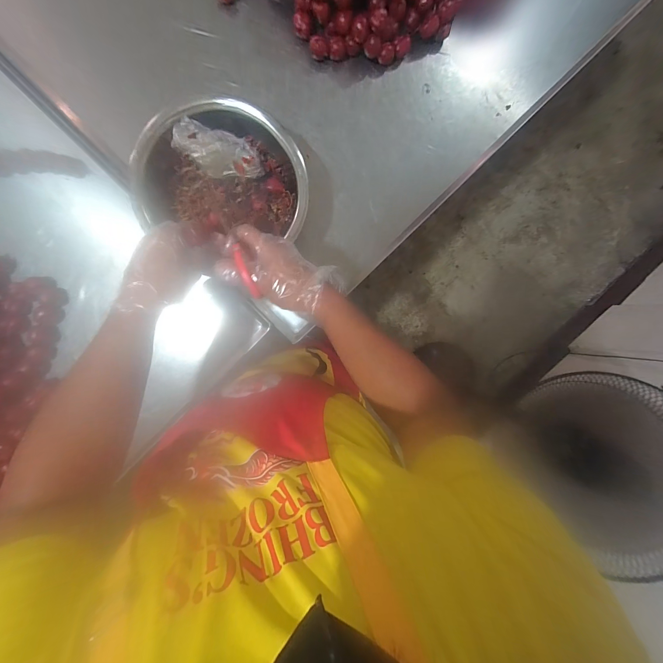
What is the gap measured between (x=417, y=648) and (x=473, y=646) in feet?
0.12

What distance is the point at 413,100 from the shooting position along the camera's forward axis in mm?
623

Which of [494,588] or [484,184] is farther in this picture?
[484,184]

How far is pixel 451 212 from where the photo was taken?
1.41m

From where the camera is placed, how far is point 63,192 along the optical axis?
54.3cm

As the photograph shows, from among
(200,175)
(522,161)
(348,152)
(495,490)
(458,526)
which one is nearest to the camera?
(458,526)

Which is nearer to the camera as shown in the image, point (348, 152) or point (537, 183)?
point (348, 152)

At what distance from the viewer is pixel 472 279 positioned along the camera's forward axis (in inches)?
58.95

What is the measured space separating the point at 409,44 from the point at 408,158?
21.3 cm

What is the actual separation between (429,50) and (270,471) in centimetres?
84.3

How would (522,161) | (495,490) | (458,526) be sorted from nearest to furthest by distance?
(458,526) → (495,490) → (522,161)

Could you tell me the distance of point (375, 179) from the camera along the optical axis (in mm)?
627

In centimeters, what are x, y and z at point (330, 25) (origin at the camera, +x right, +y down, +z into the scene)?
(-0.2, -58.3, 55.5)

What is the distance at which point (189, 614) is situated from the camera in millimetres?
190

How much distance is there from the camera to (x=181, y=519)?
9.81 inches

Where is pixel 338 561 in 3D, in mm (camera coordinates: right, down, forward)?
(5, 164, 208)

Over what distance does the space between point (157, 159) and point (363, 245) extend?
42.5 centimetres

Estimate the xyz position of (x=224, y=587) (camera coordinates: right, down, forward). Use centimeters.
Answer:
(-7.5, 17.8, 20.2)

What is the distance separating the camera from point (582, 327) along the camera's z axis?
1.40 m

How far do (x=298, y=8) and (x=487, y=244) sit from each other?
127.2cm

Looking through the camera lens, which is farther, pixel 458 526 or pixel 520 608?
pixel 458 526

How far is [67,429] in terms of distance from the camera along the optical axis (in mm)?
333

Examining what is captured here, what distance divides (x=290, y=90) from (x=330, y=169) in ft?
0.55
